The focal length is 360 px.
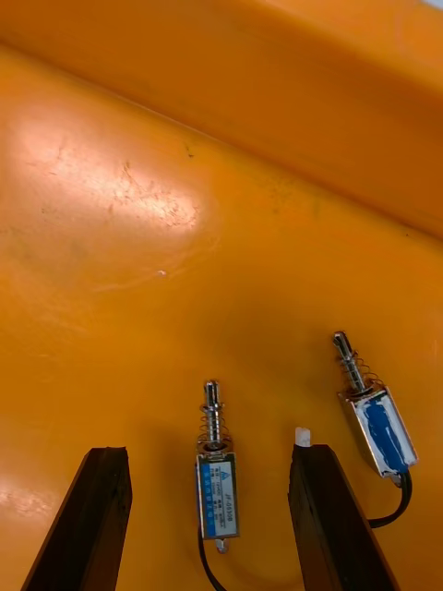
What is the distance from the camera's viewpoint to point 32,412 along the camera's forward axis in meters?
0.135

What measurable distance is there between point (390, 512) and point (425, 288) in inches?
3.54

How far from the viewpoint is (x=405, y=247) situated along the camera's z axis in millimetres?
141

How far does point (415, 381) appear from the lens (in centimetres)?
14.2

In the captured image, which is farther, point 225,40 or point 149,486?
point 149,486

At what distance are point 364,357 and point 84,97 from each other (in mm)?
145

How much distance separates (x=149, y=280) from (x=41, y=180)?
0.179ft

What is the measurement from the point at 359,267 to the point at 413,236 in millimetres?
25

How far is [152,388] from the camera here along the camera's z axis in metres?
0.137

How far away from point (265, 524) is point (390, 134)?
14.3cm

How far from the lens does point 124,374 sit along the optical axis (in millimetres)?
137

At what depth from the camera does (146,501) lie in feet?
0.452

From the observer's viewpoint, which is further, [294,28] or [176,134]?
[176,134]

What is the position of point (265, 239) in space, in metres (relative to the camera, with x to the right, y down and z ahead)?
(0.020, -0.018, 0.138)

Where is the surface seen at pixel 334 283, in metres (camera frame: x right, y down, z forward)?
(0.047, -0.001, 0.140)

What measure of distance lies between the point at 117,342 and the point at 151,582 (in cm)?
9.4

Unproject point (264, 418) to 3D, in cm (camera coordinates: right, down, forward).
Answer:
(2.0, 5.1, 13.9)

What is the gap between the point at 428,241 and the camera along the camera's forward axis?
5.54 inches

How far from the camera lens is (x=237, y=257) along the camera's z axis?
0.138 metres

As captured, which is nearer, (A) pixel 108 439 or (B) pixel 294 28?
(B) pixel 294 28

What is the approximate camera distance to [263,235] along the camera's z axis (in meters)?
0.138
